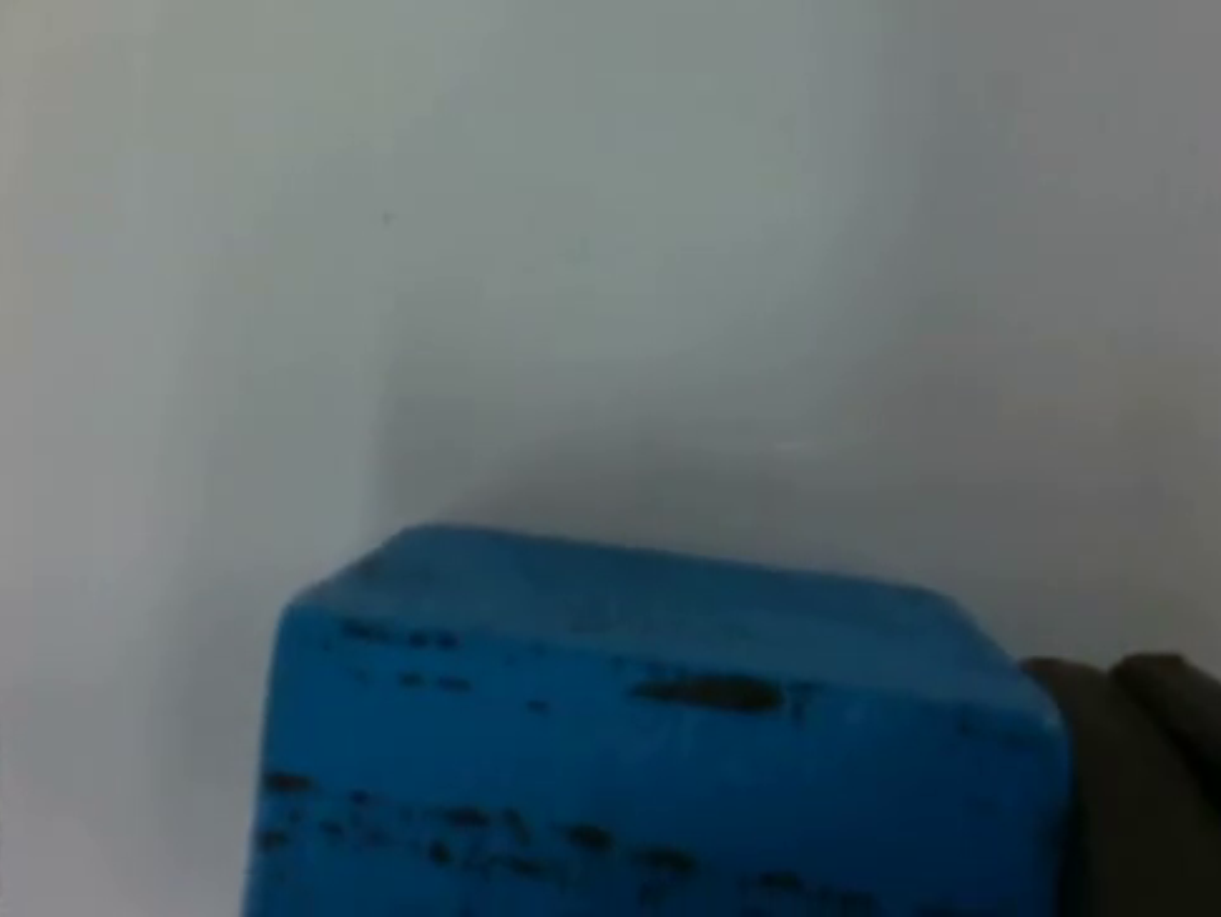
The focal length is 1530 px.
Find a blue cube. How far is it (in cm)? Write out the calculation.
Pixel: (654, 742)
Endpoints: (265, 722), (1061, 722)
Size in pixels = 1061 - 265 = 796 px
True size ≈ 5.4 cm
Distance from the camera = focal length × true size / size in pixels = 1530 × 5.4 / 796 = 10.4 cm
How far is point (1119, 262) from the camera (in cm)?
15.3
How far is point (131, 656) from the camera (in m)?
0.165
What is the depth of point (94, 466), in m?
0.167
